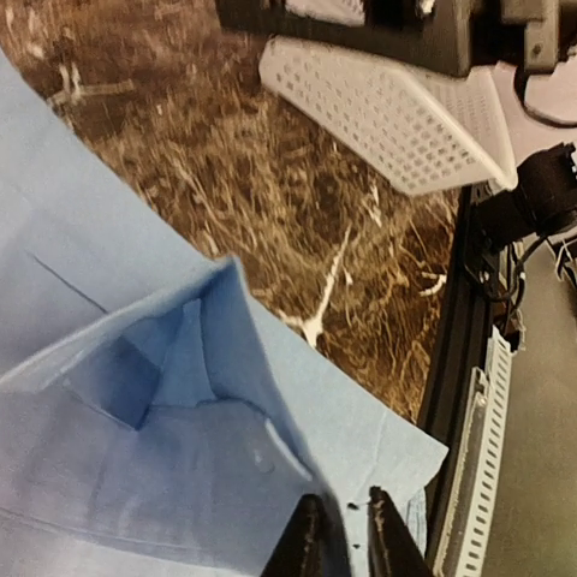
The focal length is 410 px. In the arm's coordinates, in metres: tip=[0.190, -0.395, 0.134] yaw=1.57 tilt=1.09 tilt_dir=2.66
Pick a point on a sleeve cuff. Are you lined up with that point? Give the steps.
Sleeve cuff: at (142, 349)
Going straight down, the gripper lands at: (190, 493)
Error right in the picture ≈ -0.028 m
Error up in the picture ≈ 0.066 m
Picture right, in the arm's axes = (cos(yaw), sin(yaw)) = (cos(1.57), sin(1.57)) = (0.001, 1.000)
Picture up, in the arm's axes = (-sin(yaw), cos(yaw)) = (-1.000, 0.001)
Move = error right * picture right + error up * picture up = -0.028 * (0.001, 1.000) + 0.066 * (-1.000, 0.001) = (-0.066, -0.028) m
Target = tip + move = (0.190, -0.395) + (-0.066, -0.028) = (0.124, -0.423) m
Length of the move = sqrt((-0.066)^2 + (-0.028)^2) = 0.072 m
Lined up (within 0.02 m)? 0.072 >= 0.02, so no
